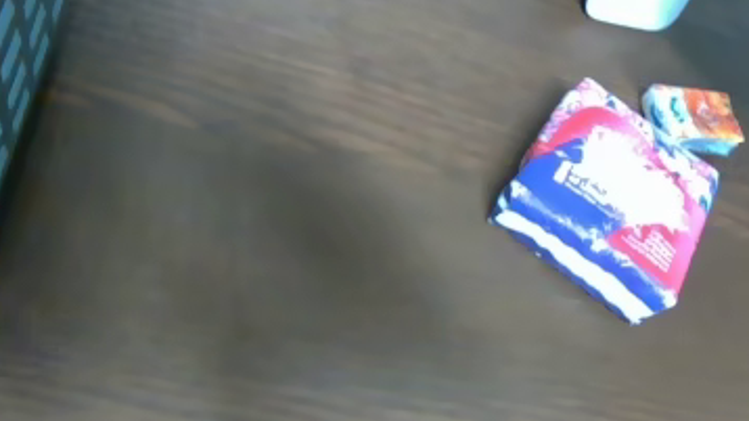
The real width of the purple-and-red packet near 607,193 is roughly 13.0 cm.
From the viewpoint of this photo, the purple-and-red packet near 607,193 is 44.9 cm away.
